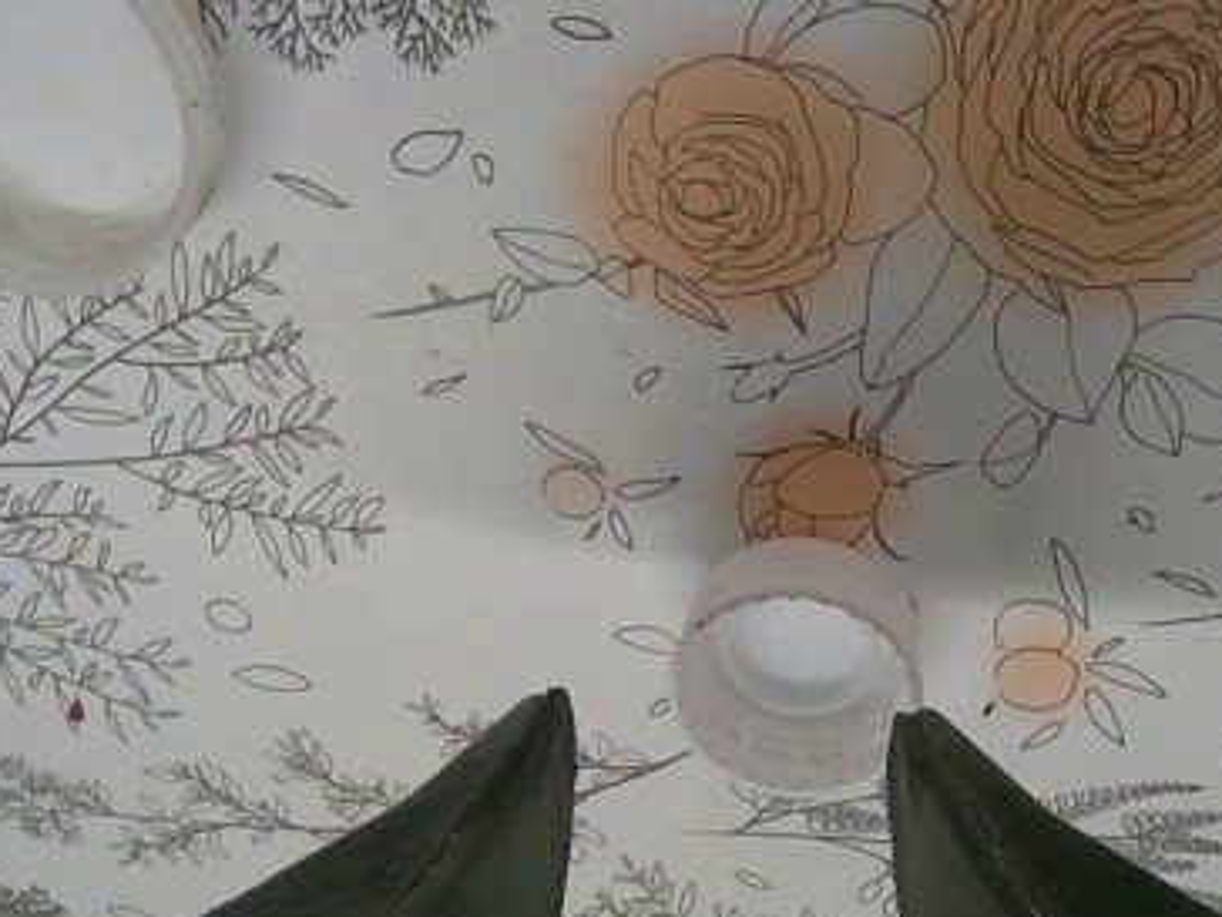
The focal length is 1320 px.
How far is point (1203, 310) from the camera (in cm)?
14.3
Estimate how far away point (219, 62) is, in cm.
14.2
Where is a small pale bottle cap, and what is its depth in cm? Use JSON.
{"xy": [797, 656], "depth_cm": 15.9}
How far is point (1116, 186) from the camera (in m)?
0.137
